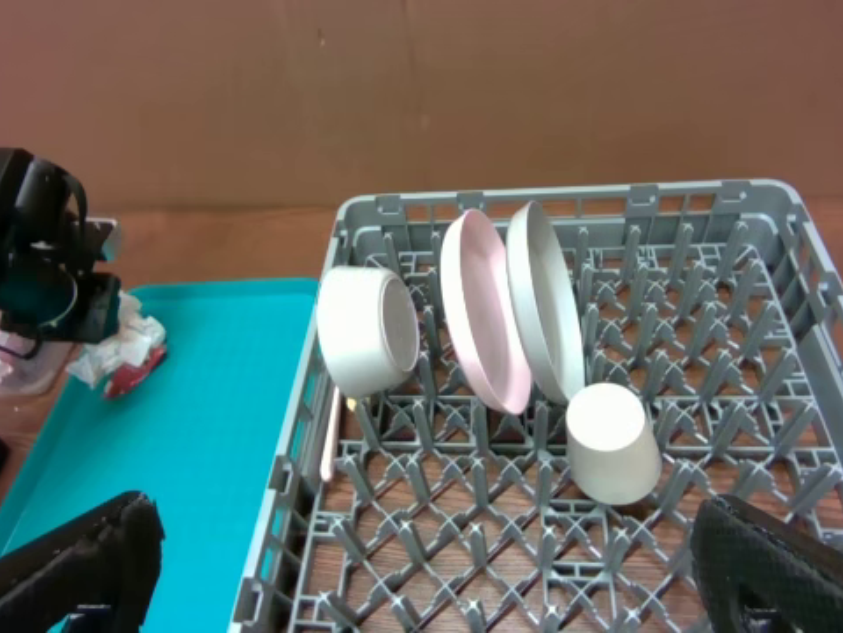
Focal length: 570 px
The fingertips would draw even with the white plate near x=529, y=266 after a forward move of 33.7 cm.
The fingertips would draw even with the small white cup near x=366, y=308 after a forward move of 34.0 cm.
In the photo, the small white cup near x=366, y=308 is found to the left of the gripper.
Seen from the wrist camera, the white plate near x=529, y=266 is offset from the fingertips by 7.7 cm to the right.
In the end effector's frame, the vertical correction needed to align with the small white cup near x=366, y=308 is 11.2 cm down.
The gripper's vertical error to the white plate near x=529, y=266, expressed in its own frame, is 7.6 cm down.
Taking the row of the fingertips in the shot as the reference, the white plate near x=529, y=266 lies above it.
